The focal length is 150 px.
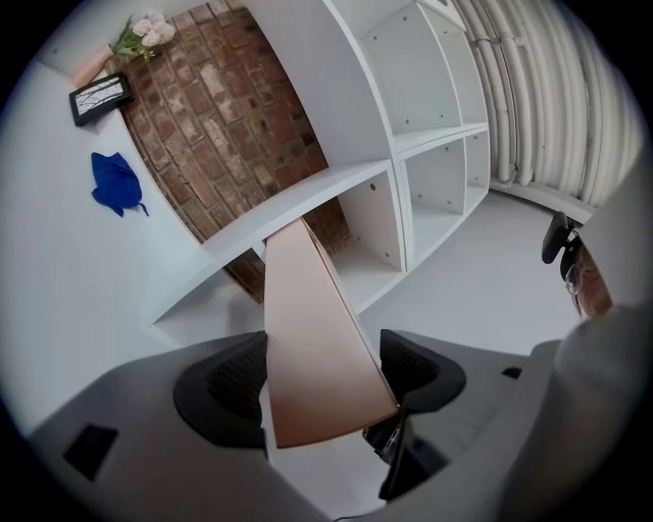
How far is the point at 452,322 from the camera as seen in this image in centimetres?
49.0

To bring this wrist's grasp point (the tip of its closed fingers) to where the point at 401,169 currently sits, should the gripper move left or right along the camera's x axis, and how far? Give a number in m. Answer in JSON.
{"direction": "right", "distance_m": 0.124}

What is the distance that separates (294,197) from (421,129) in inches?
18.73

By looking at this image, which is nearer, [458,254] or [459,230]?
[458,254]

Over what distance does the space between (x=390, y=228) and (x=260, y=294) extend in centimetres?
51.6

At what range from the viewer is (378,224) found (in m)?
0.35

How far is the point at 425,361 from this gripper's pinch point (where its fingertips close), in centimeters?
7.1

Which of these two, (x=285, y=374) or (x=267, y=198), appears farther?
(x=267, y=198)

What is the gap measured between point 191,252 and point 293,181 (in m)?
0.36

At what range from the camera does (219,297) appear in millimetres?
412

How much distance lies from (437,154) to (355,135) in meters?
0.34

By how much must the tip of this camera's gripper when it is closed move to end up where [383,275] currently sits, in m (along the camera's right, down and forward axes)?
(0.141, -0.011, 0.276)

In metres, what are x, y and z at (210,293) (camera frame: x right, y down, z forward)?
(-0.334, 0.097, 0.379)

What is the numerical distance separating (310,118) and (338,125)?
0.12m

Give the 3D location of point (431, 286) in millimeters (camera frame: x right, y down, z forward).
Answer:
(498, 130, 642)

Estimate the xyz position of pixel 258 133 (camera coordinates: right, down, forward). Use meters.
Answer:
(-0.191, -0.360, 0.342)

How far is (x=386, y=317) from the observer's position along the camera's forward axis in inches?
24.98

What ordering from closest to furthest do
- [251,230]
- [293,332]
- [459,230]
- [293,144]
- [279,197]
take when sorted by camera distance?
[293,332]
[251,230]
[279,197]
[293,144]
[459,230]

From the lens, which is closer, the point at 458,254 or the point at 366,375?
the point at 366,375

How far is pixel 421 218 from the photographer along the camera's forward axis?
19.12 inches

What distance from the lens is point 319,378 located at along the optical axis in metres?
0.07

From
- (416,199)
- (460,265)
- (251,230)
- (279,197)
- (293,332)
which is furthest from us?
(460,265)

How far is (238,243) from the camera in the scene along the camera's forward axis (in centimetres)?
18.1

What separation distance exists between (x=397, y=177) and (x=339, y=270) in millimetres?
303

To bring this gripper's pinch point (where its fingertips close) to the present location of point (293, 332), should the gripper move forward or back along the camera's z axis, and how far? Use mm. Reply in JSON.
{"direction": "back", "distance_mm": 23}

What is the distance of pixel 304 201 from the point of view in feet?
0.65

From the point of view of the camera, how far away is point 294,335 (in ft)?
0.28
